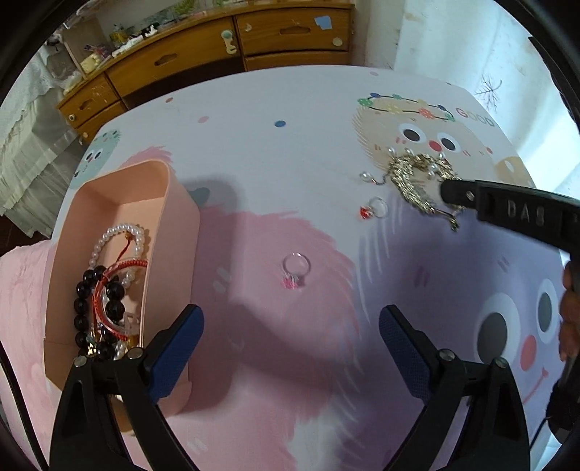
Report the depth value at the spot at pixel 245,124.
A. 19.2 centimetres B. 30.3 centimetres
A.
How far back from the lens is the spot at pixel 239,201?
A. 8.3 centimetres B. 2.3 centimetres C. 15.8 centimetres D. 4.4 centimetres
C.
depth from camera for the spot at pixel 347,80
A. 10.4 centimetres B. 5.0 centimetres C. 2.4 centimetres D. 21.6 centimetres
D.
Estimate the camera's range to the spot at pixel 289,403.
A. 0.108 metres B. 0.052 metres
A.
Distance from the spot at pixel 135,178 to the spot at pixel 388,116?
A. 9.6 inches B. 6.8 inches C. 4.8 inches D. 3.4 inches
A.
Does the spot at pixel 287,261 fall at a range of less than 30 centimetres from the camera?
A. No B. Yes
B.
